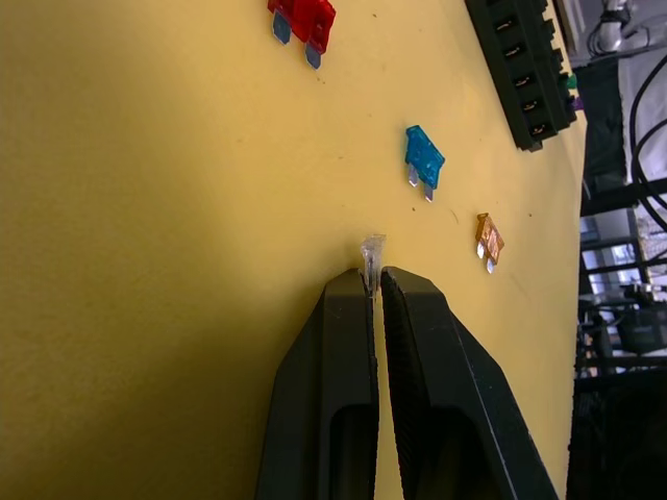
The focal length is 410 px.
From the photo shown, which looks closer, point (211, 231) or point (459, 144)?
point (211, 231)

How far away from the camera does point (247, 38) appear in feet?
0.29

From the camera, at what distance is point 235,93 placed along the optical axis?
82mm

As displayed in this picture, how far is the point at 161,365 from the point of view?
0.197 ft

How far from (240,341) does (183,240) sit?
19mm

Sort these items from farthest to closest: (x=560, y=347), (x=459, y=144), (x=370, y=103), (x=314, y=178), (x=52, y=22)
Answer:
1. (x=560, y=347)
2. (x=459, y=144)
3. (x=370, y=103)
4. (x=314, y=178)
5. (x=52, y=22)

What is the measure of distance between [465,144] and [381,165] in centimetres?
7.6

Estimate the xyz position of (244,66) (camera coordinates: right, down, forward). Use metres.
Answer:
(-0.019, -0.037, 0.086)

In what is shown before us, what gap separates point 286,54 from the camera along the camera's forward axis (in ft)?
0.32

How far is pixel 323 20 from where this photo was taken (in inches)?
4.04

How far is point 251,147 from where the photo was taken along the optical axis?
83 millimetres

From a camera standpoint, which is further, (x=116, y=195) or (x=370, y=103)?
(x=370, y=103)

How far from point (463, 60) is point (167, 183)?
0.585ft

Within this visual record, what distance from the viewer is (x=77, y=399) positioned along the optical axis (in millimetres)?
53

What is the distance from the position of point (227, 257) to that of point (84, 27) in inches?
1.63

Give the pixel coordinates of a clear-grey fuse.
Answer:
[371, 254]

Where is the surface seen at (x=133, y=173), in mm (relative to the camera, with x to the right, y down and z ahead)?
(-31, -11, 63)

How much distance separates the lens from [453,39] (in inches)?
7.70
